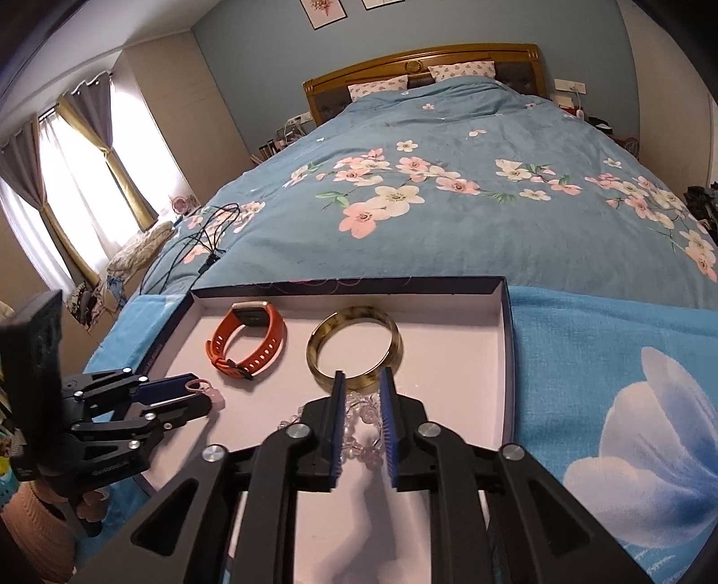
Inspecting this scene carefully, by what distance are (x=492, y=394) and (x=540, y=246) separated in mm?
252

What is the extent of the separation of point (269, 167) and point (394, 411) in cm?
124.5

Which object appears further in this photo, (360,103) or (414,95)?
(360,103)

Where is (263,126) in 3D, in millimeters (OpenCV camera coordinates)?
(-933, -1780, 2098)

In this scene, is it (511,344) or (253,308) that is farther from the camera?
(253,308)

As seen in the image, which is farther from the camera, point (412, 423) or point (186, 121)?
point (186, 121)

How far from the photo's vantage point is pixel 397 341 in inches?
6.47

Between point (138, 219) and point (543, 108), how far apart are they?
3.014 meters

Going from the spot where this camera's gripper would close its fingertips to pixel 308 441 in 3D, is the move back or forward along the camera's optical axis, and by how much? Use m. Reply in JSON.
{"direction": "back", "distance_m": 0.056}

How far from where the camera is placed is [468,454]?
0.065 meters

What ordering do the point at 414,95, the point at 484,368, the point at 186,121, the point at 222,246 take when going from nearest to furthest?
the point at 484,368 < the point at 222,246 < the point at 414,95 < the point at 186,121

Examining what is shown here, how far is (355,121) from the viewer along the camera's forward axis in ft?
4.083

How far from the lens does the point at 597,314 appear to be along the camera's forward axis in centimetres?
12.7

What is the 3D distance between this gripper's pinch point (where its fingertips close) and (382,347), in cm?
4.7

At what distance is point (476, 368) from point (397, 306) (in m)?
0.065

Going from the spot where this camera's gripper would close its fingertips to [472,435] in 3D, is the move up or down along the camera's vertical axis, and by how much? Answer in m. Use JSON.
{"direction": "down", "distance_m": 0.026}

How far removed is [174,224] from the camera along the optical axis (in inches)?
74.45

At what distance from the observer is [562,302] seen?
0.141 metres

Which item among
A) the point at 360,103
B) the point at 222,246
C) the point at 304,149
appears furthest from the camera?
the point at 360,103

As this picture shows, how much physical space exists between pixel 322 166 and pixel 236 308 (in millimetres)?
549

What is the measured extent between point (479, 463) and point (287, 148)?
5.289ft

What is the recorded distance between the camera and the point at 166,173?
1807mm

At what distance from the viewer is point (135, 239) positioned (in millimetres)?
1709

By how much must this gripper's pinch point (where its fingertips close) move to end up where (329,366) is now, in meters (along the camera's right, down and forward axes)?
(-0.021, -0.001, 0.046)

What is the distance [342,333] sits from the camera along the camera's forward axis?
0.627 ft

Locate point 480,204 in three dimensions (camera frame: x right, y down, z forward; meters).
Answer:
(0.187, -0.166, 0.379)

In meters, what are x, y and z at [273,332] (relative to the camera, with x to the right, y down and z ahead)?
(-0.063, 0.015, 0.191)
